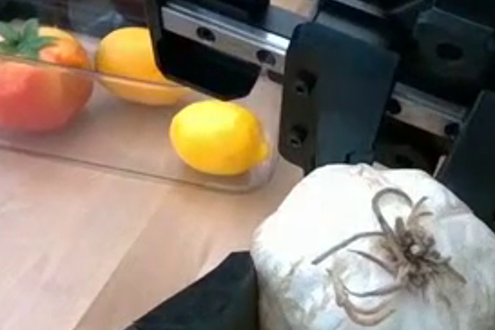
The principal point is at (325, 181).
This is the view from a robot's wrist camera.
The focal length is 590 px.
Q1. Determine the vector, in millimetres, from the camera's origin to the lemon, with components along x right, y down, z forward.
A1. (-73, -30, 390)

